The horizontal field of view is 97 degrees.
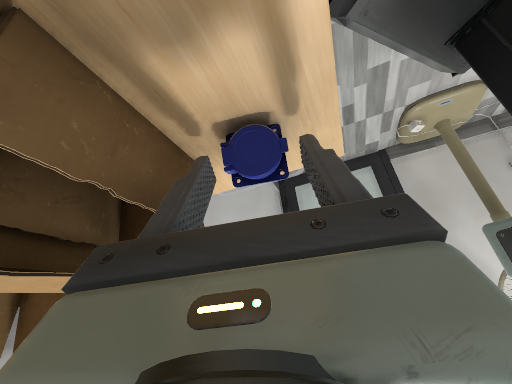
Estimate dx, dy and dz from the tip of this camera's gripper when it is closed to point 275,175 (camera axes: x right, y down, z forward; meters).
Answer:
(0.017, 0.012, 0.011)

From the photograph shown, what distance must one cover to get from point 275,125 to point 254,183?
0.055 metres

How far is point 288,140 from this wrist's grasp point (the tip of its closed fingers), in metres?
0.057

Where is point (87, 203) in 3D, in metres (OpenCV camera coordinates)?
(-0.165, 0.011, 0.221)

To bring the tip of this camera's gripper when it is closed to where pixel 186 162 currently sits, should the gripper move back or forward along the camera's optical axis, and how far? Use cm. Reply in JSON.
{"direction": "forward", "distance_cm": 3.7}

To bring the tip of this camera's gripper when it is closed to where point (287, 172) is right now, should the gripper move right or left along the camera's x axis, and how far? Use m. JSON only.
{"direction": "right", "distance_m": 0.027}

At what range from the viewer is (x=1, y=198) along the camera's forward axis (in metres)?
0.162

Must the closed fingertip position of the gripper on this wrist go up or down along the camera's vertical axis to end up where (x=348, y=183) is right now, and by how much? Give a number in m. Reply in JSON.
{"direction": "down", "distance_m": 0.023}

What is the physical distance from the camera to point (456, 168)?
54.65 inches

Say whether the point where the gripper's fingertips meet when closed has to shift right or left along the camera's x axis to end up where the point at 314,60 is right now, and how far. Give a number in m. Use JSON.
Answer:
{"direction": "right", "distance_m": 0.040}

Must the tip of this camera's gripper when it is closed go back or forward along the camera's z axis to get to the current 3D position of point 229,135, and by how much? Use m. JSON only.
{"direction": "forward", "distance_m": 0.021}

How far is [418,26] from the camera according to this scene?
2.000ft

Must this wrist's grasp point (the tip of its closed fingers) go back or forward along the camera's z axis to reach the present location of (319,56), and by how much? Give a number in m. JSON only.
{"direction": "back", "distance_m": 0.034}

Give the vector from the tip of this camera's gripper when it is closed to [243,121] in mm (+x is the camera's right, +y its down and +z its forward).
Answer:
(-10, -34, 11)

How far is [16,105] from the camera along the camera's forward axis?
99mm

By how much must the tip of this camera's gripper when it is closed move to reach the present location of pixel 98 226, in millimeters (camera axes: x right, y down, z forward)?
(-157, 61, 42)

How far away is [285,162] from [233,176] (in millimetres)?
47

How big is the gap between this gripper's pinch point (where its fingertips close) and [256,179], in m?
0.020

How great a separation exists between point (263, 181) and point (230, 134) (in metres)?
0.053

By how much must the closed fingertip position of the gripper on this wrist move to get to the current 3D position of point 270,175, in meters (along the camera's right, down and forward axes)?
(0.013, 0.012, 0.012)
